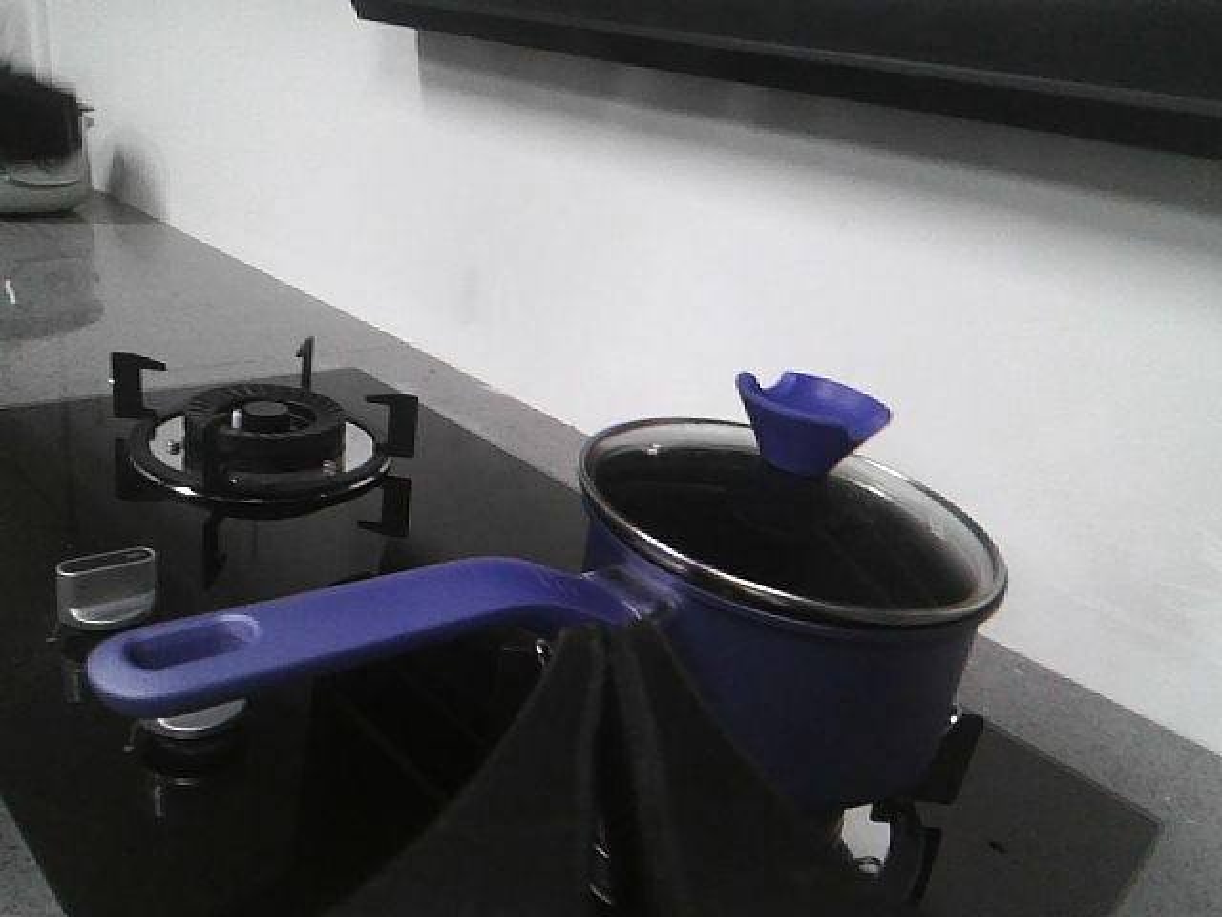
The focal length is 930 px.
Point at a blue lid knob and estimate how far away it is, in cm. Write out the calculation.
Location: (808, 421)
Edge pixels: (751, 424), (884, 424)
Apparent size = 884 - 751 = 133 px
Actual size ≈ 5.1 cm
Depth = focal length × actual size / apparent size = 930 × 5.1 / 133 = 35.7 cm
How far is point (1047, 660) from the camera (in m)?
0.586
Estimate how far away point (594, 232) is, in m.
0.771
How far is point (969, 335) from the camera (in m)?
0.581
